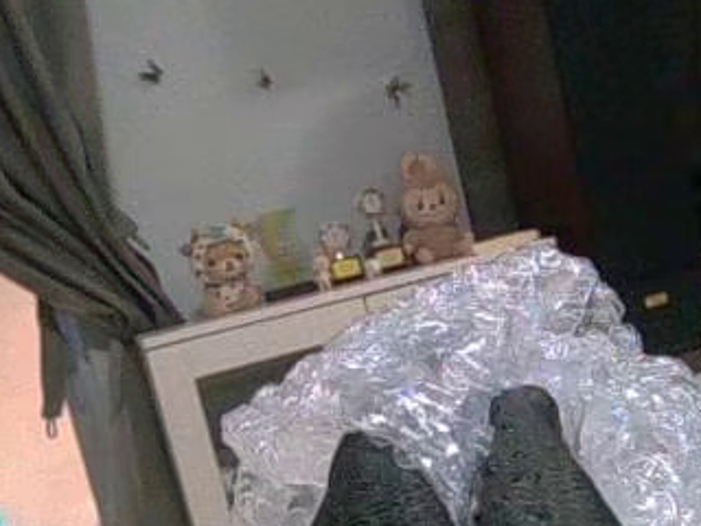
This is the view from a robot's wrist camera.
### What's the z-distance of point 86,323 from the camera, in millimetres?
1458 mm

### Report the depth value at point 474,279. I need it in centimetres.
12.4 cm

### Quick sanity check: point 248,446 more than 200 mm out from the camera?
no

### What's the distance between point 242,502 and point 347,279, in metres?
1.364 m

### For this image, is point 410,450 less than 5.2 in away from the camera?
yes

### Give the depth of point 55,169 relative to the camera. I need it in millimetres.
1402 mm

